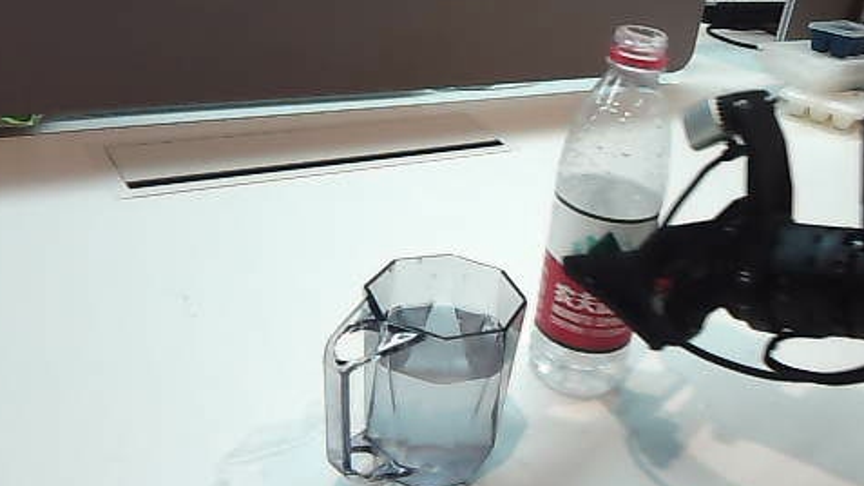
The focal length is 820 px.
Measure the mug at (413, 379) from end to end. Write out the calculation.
Physical size ≈ 12.1 cm
Opposite edges: (390, 480), (442, 255)
Size in the image = √((442 − 390)² + (480 − 255)²) = 231 px
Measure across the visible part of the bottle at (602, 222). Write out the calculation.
Physical size ≈ 23.3 cm
Opposite edges: (568, 394), (642, 26)
Size in the image = √((642 − 568)² + (394 − 26)²) = 375 px
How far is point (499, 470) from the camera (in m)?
0.457
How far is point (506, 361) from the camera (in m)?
0.418
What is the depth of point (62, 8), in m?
0.728
